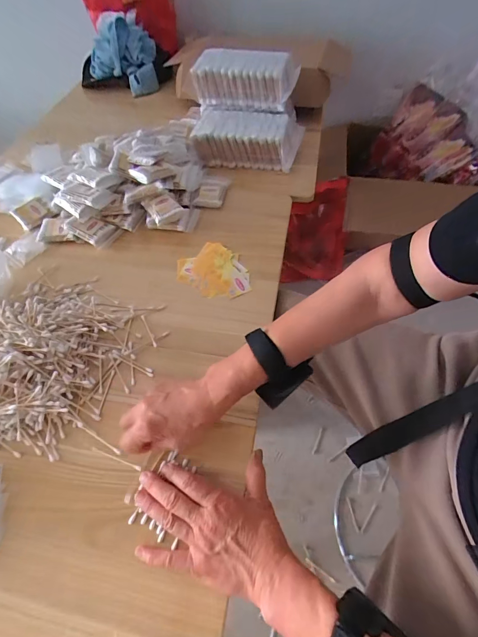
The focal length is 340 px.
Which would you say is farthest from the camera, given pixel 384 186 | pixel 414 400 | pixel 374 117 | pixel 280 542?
pixel 374 117

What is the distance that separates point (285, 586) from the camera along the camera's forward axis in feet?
0.989

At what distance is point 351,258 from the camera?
1158mm

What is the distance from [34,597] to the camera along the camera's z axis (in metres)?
0.342

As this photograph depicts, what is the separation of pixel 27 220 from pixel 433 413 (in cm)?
77.3

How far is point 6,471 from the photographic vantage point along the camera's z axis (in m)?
0.413

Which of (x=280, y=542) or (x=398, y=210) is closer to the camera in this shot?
(x=280, y=542)

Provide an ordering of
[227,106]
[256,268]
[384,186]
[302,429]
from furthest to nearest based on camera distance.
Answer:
[384,186]
[302,429]
[227,106]
[256,268]

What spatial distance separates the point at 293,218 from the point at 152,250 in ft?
2.044

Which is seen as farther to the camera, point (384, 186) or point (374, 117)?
point (374, 117)

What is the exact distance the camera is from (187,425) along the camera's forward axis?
1.187 feet

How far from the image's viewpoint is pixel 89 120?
1038 mm

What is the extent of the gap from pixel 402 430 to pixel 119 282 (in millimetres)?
489

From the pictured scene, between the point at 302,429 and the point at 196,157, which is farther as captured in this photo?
the point at 302,429

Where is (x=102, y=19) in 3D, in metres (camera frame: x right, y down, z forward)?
(-0.406, -0.889, 0.998)

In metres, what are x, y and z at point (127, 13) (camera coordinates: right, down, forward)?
(-0.319, -0.872, 0.959)

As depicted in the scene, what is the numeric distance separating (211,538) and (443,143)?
115.8 cm

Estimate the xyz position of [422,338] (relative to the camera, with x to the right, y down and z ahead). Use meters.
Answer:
(0.265, 0.029, 0.486)

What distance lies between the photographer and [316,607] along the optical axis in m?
0.283

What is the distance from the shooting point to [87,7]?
39.23 inches

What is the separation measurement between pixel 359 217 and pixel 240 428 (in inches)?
33.35

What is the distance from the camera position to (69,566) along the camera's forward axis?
0.356m
